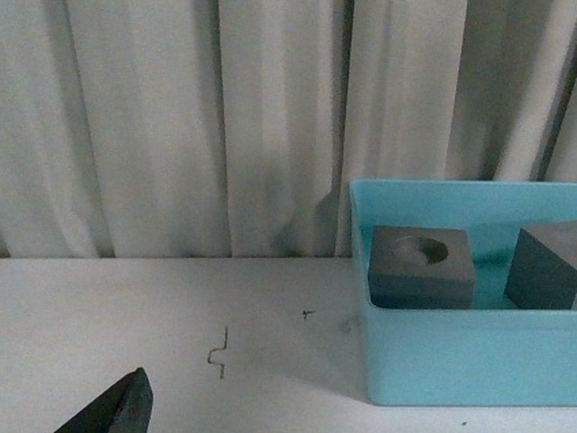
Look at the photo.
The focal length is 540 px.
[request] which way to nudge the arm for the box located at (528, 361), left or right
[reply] right
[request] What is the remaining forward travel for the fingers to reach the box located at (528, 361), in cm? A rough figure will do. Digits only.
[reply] 24
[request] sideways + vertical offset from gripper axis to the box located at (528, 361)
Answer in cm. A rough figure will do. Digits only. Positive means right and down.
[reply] (16, 20)
